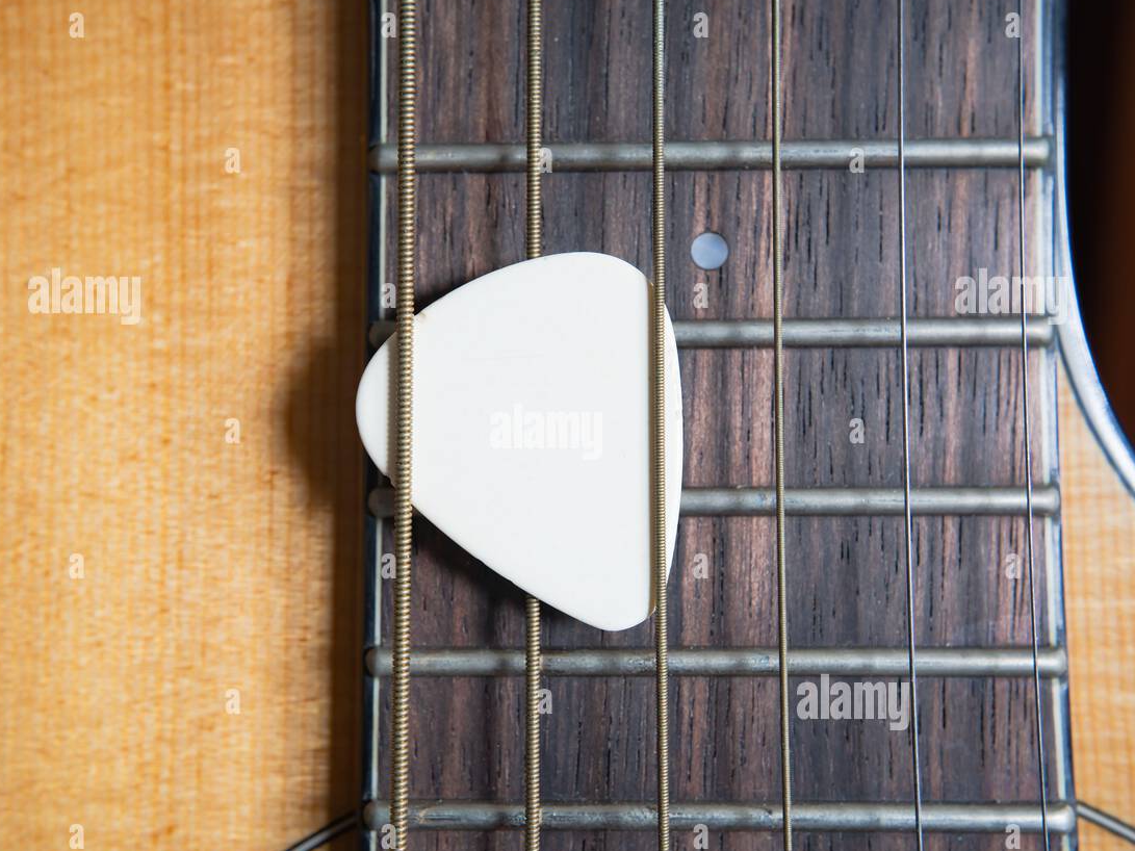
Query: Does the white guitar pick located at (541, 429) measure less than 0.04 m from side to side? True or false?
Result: True
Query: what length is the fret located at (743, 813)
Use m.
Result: 0.056 m
